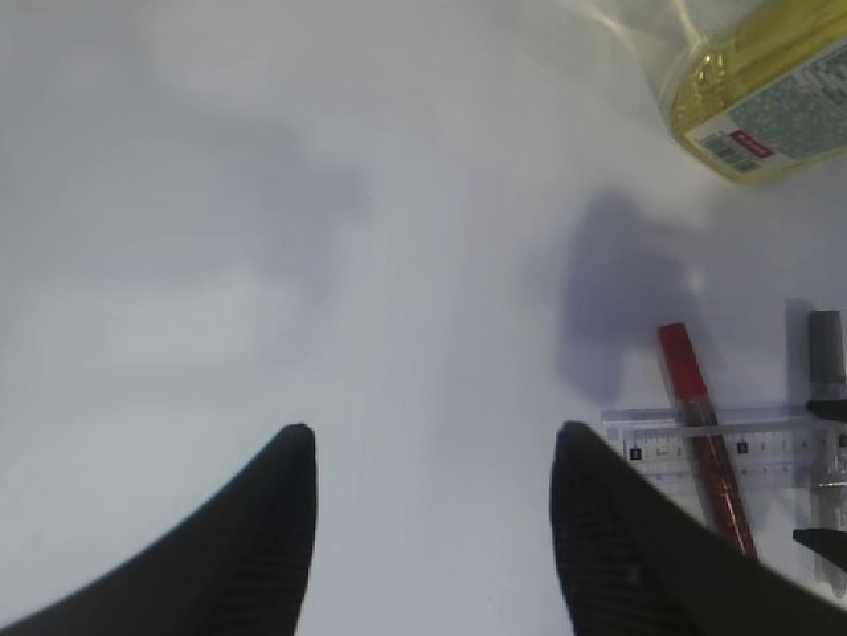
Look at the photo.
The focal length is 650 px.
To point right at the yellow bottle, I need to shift 12.4 centimeters to the right and 5.2 centimeters up.
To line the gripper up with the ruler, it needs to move 16.0 centimeters to the right.
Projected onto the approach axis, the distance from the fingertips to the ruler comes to 15.8 centimeters.
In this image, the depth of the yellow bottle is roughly 24.8 centimeters.
